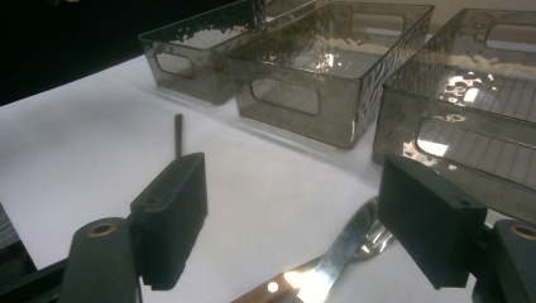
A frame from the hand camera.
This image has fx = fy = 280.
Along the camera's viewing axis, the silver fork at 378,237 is 19.5 centimetres out.
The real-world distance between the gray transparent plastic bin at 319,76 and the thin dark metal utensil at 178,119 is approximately 19.2 centimetres.
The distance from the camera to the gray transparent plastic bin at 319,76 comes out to 23.9 centimetres.
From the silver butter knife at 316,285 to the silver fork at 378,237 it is 6.0 centimetres.
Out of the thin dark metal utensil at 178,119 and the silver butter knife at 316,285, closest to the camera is the silver butter knife.
